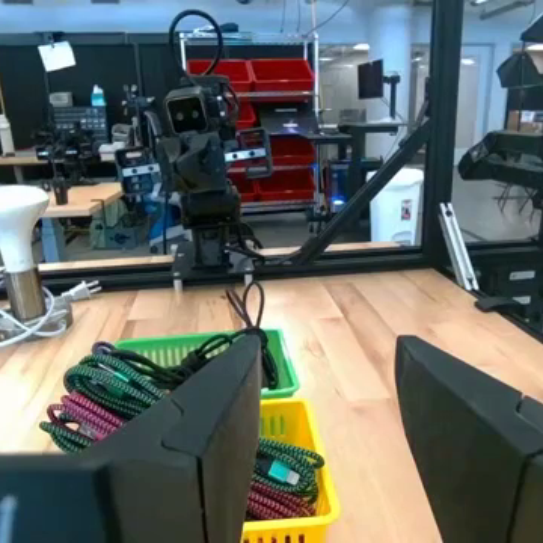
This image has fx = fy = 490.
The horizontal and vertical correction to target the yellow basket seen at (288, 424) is 0.4 in left and 6.3 in down.
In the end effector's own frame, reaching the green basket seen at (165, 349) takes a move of 4.9 in left, 6.3 in down and 11.8 in forward.
